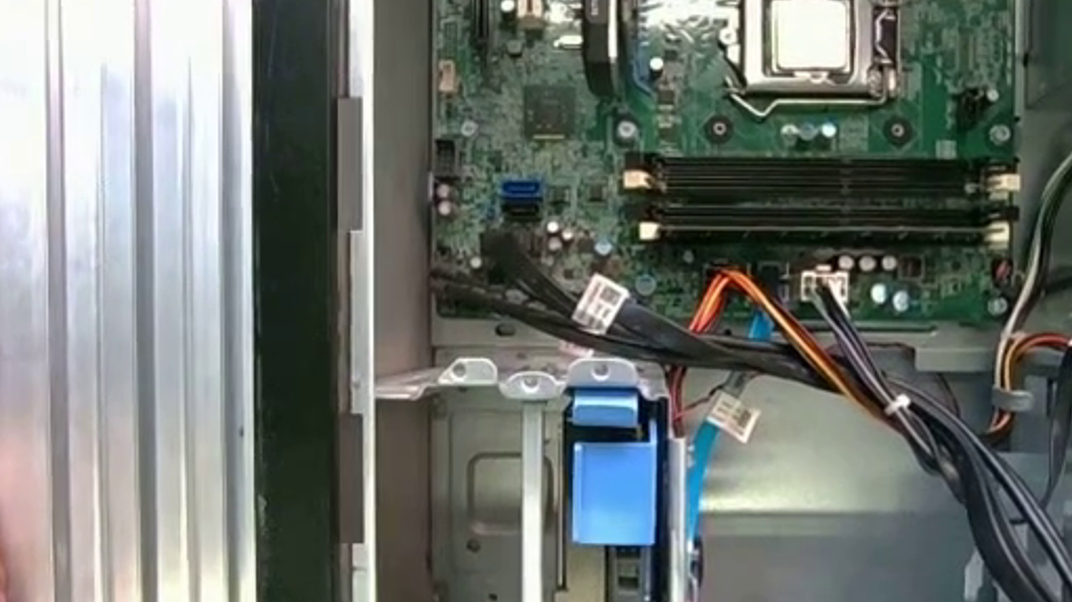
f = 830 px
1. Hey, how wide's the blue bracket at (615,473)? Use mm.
22 millimetres.
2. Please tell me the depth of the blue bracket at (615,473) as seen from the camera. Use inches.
8.4 inches.
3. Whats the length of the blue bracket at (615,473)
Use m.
0.040 metres.
